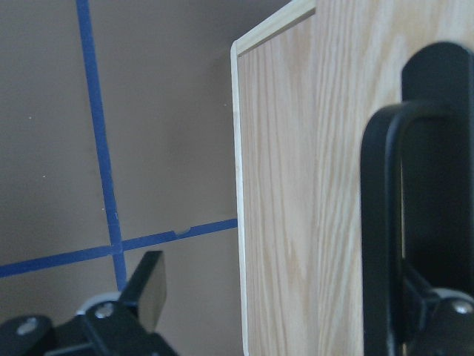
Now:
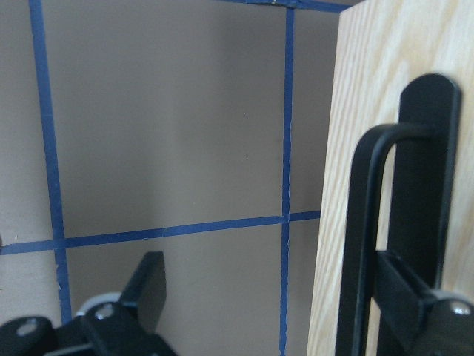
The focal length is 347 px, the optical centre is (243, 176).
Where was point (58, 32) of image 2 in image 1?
out of view
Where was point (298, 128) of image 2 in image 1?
[117, 132]
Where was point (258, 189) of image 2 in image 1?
[68, 215]
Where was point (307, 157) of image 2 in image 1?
[136, 168]
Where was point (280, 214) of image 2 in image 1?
[107, 244]
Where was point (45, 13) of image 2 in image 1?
out of view
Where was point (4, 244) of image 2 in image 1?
out of view
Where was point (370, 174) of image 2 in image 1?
moved
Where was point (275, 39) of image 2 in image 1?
[63, 20]
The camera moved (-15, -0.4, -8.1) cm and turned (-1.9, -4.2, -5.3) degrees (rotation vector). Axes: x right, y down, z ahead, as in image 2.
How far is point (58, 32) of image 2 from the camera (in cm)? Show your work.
Match in image 1: out of view, so can't triangulate
Depth ~ 30.7 cm
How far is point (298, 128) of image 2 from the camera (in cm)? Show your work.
Match in image 1: (117, 132)
Lens distortion: small
Corrected for the turn = (117, 132) rotated by (1.9, 4.2, 5.3) degrees = (149, 111)
Shift in x = 149 - 298 = -149 px
Pixels from centre = 149 - 243 = -94 px
Depth = (focal length * move right - pixels from centre * move ahead) / shift = (347 * (-15) - (-94) * (-8.1)) / (-149) = (-5205 - 761.4) / (-149) = -5966.4 / (-149) = 40.0 cm
